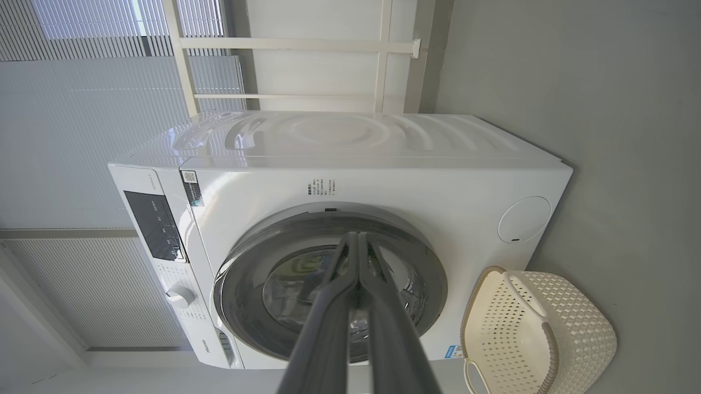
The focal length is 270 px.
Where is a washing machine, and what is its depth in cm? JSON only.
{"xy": [249, 187], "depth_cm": 42.9}
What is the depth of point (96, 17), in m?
0.948
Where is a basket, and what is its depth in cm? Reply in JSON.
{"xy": [558, 349], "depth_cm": 35.7}
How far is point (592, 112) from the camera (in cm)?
43.7
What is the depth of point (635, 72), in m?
0.363
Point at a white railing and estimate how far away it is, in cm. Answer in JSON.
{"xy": [383, 47], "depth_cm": 104.8}
